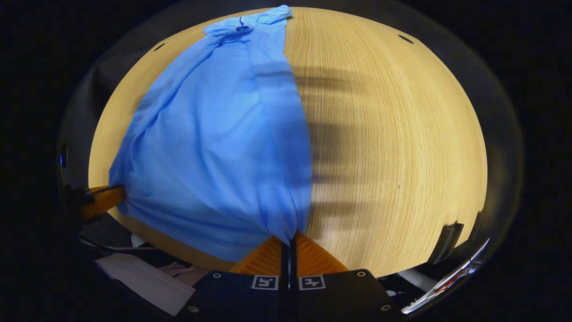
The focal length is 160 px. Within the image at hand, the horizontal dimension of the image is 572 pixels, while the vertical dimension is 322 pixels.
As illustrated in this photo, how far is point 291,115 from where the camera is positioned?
0.464 feet

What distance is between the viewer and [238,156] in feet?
0.455

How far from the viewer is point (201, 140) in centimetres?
14.6

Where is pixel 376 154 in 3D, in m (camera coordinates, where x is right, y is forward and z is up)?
(0.089, 0.136, 0.008)

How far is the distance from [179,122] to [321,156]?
0.170 meters

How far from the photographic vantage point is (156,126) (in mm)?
153

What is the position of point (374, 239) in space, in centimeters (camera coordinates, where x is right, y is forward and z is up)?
(9.2, 12.2, -9.0)

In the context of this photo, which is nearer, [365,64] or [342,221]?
[342,221]

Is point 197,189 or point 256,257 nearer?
point 256,257

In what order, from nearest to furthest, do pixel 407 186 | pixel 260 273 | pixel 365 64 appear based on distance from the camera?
pixel 260 273 → pixel 407 186 → pixel 365 64

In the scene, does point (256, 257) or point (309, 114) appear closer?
point (256, 257)

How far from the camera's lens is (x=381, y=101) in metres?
0.146

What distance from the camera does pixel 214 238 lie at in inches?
5.16

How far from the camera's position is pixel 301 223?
12.6 centimetres

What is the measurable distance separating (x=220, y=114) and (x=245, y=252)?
0.163 m

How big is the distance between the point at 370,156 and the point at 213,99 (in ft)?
0.598

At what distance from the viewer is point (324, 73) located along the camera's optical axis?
157mm

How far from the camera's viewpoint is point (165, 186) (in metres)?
0.140

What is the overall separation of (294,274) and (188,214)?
130 mm

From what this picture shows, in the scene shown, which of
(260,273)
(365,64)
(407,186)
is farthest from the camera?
(365,64)

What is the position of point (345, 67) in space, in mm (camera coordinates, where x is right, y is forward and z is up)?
(78, 158, 139)

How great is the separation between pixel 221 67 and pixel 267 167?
0.555 ft

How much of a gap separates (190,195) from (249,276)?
4.56 inches
